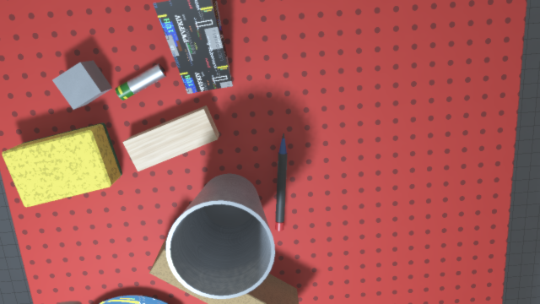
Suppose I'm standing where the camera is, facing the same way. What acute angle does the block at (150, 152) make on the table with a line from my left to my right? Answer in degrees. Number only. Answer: 22
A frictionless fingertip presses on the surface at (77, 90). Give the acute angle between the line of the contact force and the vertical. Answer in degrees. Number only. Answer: 0
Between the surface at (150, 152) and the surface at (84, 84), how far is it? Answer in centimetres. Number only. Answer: 9
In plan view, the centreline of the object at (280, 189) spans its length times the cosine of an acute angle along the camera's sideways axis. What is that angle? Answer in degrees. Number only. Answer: 88
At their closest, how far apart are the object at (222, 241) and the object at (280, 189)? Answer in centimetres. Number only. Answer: 2
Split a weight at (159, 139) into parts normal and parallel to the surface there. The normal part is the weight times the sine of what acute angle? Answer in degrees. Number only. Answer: 90
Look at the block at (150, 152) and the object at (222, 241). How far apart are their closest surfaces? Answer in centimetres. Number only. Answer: 4
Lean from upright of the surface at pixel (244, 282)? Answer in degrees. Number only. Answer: 7
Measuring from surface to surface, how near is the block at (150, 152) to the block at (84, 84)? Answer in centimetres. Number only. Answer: 5
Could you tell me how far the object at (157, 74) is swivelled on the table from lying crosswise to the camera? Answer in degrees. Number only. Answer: 28
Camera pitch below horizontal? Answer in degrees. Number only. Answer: 75
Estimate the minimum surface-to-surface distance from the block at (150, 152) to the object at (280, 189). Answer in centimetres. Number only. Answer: 6
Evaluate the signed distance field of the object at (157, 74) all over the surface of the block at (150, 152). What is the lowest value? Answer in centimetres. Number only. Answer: 4
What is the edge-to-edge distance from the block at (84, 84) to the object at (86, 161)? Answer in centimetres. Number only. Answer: 2
